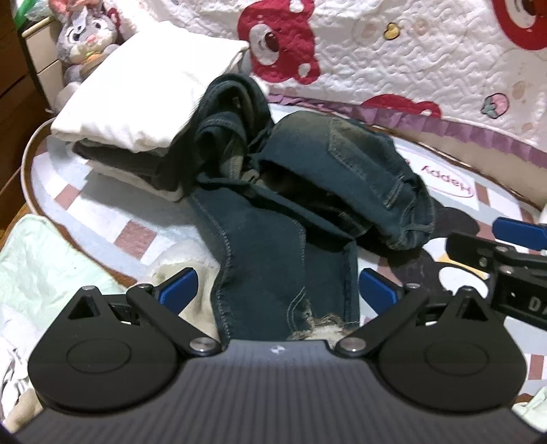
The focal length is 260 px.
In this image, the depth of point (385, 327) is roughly 0.067 m.
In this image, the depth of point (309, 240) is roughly 0.364 m.
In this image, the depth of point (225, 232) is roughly 0.268 m.
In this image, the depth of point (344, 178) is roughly 0.326 m.
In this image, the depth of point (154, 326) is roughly 0.071 m.
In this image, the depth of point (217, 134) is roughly 0.334 m.
